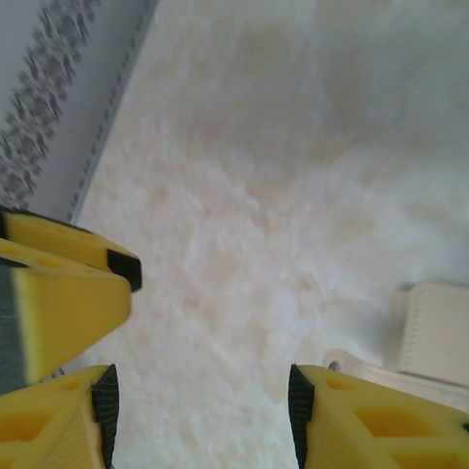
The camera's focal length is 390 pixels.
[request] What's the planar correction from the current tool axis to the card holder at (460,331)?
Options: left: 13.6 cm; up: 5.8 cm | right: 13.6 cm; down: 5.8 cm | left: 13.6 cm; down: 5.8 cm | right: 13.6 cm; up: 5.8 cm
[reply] right: 13.6 cm; down: 5.8 cm
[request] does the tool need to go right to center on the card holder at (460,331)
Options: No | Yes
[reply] Yes
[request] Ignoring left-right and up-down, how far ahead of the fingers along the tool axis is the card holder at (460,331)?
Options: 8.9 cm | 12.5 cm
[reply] 8.9 cm
